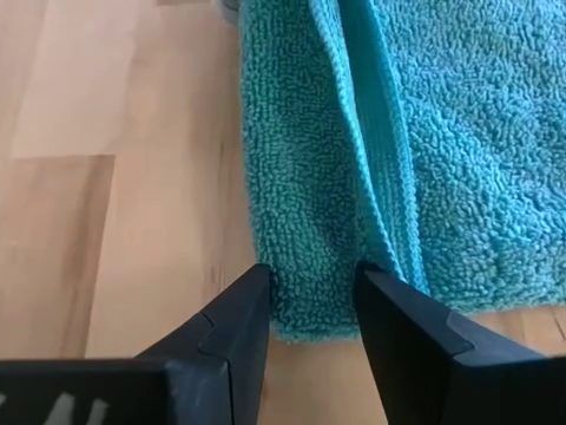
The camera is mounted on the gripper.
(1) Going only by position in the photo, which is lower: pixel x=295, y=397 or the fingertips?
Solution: Pixel x=295, y=397.
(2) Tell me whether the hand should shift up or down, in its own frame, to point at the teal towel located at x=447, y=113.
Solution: Up.
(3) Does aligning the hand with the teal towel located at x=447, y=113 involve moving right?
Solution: Yes.
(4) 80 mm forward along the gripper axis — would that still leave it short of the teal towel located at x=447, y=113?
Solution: No.
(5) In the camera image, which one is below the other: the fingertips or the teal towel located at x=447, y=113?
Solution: The fingertips.
